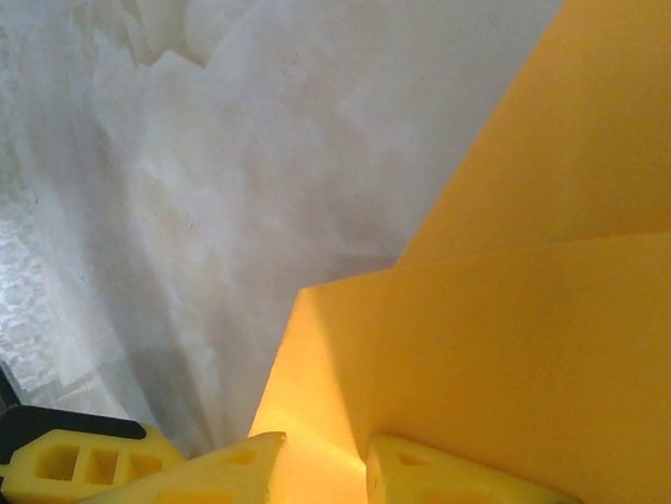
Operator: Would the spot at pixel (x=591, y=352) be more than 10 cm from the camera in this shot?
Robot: no
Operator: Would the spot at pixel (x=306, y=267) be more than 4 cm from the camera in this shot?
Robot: yes
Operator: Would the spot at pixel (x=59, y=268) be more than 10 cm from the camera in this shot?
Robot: yes
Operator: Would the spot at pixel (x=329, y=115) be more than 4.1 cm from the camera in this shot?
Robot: yes
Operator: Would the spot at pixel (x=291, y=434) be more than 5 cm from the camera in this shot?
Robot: yes
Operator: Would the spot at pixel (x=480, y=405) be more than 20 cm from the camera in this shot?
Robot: no
